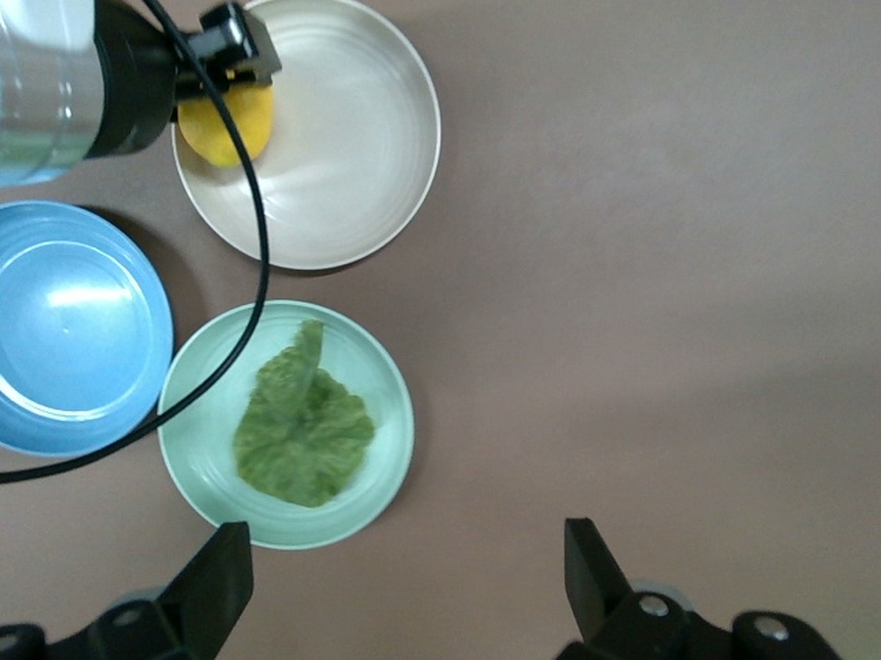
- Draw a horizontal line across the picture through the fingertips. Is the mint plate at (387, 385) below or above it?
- Above
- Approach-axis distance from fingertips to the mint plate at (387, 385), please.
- 246 mm
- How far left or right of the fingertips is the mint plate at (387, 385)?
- Left 30 mm
